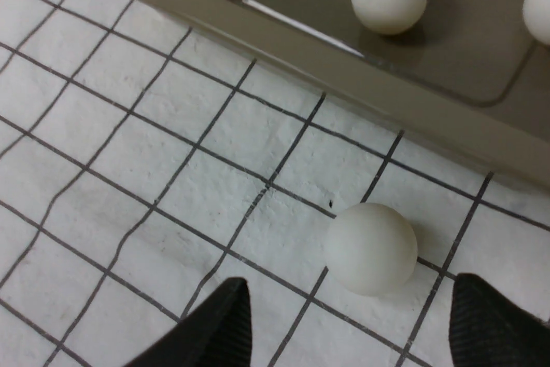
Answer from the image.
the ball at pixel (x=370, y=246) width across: 39 mm.
